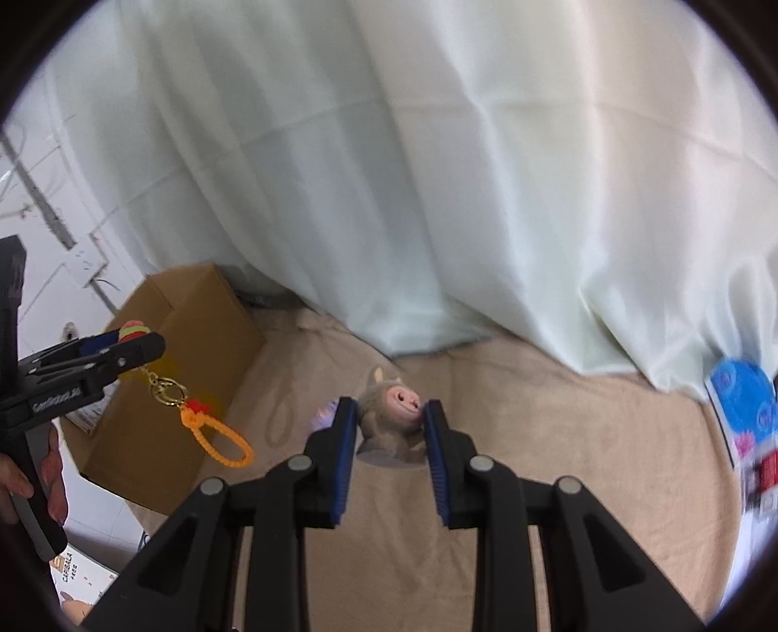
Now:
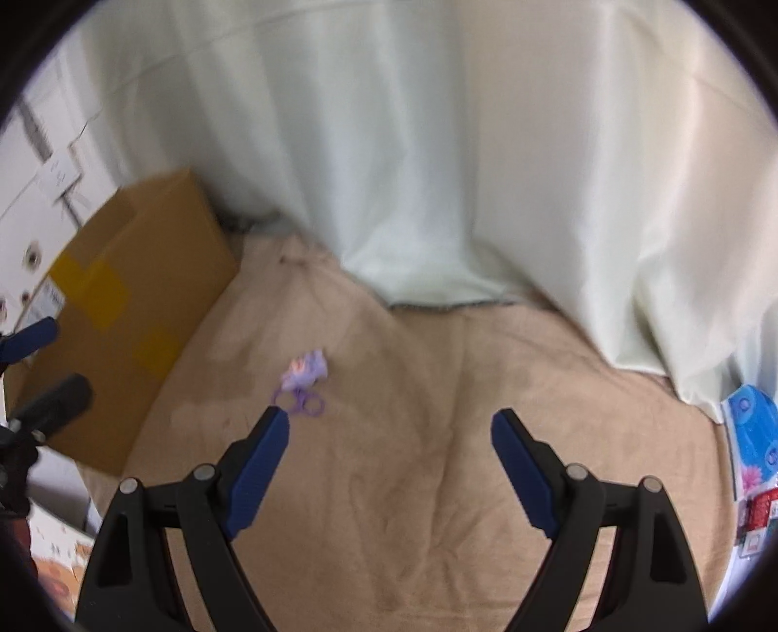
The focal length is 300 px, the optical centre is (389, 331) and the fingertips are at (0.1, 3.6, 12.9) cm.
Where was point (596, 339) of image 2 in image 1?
[556, 355]
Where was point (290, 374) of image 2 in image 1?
[318, 418]
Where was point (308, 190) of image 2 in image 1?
[310, 272]
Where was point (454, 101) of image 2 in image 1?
[405, 187]
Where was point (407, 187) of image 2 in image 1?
[387, 258]
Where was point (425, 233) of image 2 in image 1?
[409, 294]
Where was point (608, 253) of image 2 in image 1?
[537, 289]
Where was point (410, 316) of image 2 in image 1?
[407, 362]
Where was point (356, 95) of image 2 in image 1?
[331, 194]
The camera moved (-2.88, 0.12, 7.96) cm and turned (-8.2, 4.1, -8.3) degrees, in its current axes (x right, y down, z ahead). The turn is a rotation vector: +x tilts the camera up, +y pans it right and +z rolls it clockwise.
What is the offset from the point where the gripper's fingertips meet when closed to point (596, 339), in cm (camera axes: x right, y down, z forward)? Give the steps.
In image 1: (556, 355)
Lens distortion: too large to triangulate
Estimated depth ≈ 22.8 cm
Right of the camera ≈ 19.2 cm
Down from the camera ≈ 0.7 cm
From the fingertips = (right, down, depth) - fingertips = (19.2, 0.7, 22.8) - (0.1, 3.6, 12.9) = (19.1, -2.9, 9.9) cm
Would closing now pinch that exact spot? no
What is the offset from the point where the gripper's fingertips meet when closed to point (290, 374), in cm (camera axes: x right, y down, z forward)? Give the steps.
In image 1: (318, 418)
Lens distortion: too large to triangulate
Estimated depth ≈ 27.0 cm
Right of the camera ≈ -9.3 cm
Down from the camera ≈ 4.0 cm
From the fingertips = (right, down, depth) - fingertips = (-9.3, 4.0, 27.0) - (0.1, 3.6, 12.9) = (-9.4, 0.4, 14.1) cm
Would closing now pinch that exact spot? no
